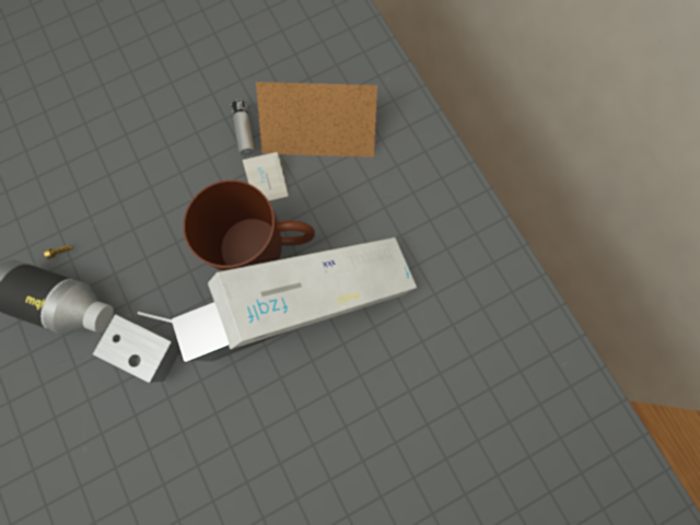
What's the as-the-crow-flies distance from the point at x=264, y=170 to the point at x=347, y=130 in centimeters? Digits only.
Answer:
10.8
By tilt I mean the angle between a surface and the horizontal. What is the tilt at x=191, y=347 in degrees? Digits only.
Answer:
0
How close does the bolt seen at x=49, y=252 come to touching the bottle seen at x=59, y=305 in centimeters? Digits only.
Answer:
1.7
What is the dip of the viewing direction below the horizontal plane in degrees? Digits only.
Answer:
78
